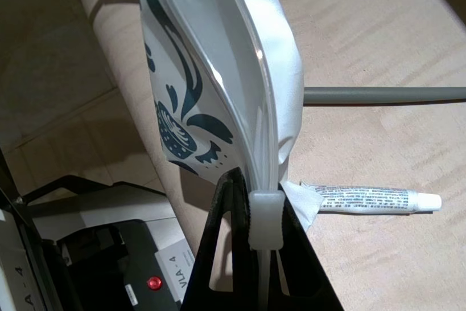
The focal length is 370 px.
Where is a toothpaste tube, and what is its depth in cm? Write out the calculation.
Position in the image: (374, 200)
Opposite edges: (321, 198), (441, 204)
Size in the image = √((441 - 321)² + (204 - 198)²) = 120 px
Physical size ≈ 6.3 cm
Depth = focal length × physical size / size in the image = 370 × 6.3 / 120 = 19.4 cm
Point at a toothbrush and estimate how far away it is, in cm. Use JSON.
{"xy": [420, 95], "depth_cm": 21.4}
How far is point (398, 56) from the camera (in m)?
0.226
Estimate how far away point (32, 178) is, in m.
1.137
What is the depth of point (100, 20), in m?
0.254
